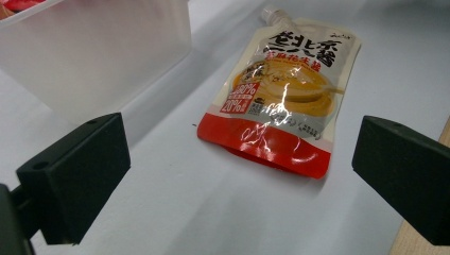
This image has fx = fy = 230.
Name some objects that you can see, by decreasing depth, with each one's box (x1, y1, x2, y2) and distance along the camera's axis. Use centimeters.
sauce pouch: [197, 5, 361, 178]; 15.6 cm
white plastic bin: [0, 0, 191, 123]; 14.6 cm

